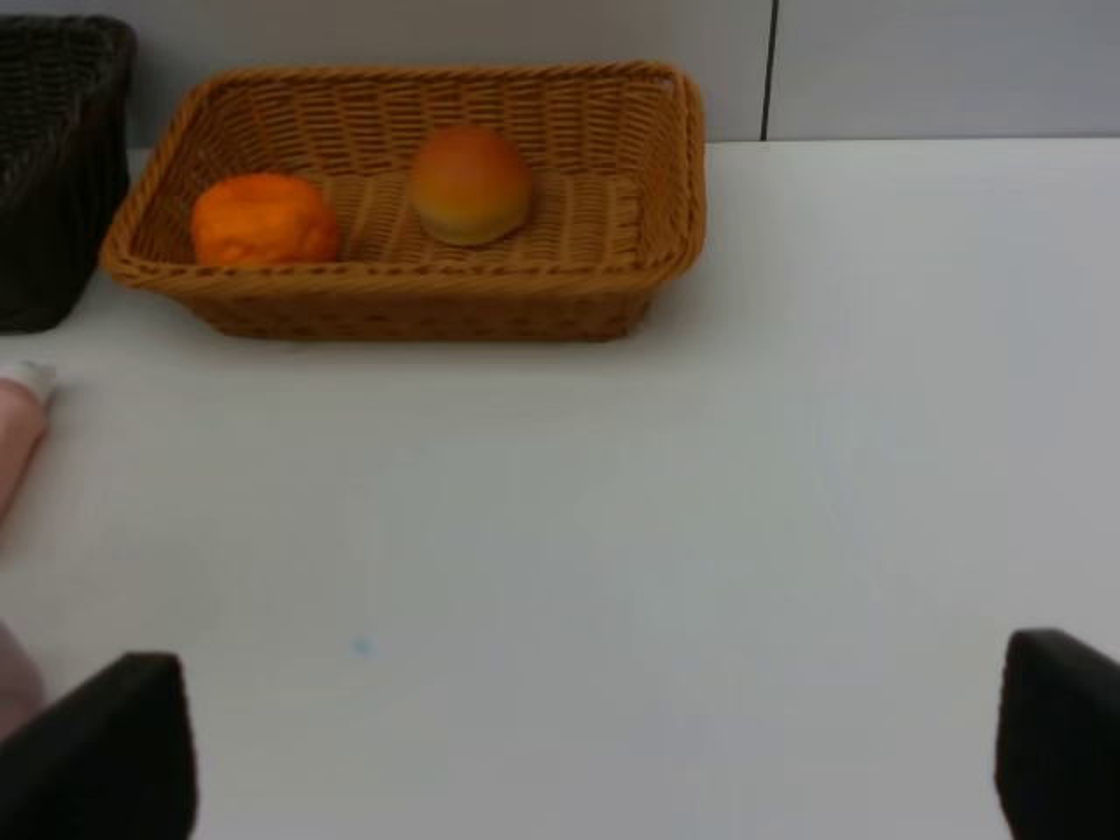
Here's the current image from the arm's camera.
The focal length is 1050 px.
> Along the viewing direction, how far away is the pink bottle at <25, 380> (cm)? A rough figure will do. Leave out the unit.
51
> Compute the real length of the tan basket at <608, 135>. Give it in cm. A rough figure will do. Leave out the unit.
29
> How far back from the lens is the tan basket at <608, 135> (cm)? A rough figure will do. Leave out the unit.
62
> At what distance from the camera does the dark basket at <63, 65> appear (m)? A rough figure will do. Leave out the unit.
0.62
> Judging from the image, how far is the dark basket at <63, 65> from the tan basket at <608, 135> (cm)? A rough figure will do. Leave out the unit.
32
